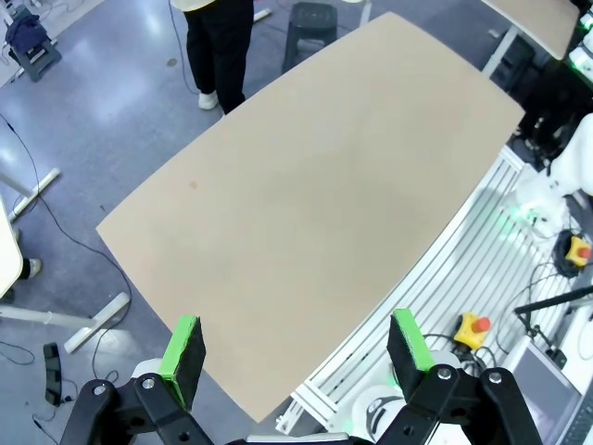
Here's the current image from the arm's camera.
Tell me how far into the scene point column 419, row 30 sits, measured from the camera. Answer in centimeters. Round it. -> roughly 99 cm
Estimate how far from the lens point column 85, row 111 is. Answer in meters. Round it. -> roughly 1.94 m
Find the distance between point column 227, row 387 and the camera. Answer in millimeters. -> roughly 639 mm
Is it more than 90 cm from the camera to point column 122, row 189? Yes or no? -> yes
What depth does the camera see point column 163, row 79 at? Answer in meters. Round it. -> roughly 2.02 m
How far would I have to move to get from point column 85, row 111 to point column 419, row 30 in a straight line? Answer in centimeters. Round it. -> roughly 214 cm
